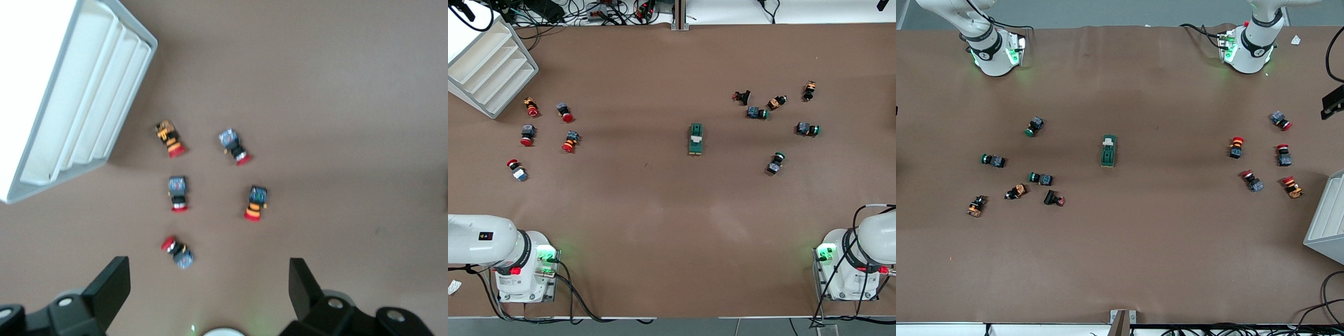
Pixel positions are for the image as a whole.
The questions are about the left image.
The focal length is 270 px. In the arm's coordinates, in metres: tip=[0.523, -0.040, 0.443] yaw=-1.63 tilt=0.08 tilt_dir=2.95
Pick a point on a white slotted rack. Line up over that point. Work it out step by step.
White slotted rack: pixel (78, 104)
Spot straight below the gripper: (223, 164)
Error right in the image ≈ -0.208 m
Error up in the image ≈ 0.121 m
Image right, in the arm's axes = (cos(yaw), sin(yaw)) = (cos(-1.63), sin(-1.63)) = (-0.059, -0.998)
Image up, in the arm's axes = (-sin(yaw), cos(yaw)) = (0.998, -0.059)
Move = error right * image right + error up * image up = -0.208 * (-0.059, -0.998) + 0.121 * (0.998, -0.059) = (0.133, 0.200) m
New position = tip + move = (0.523, -0.040) + (0.133, 0.200) = (0.656, 0.160) m
Length of the move = sqrt(0.133^2 + 0.200^2) = 0.240 m
Already lined up (within 0.02 m)? 0.240 >= 0.02, so no
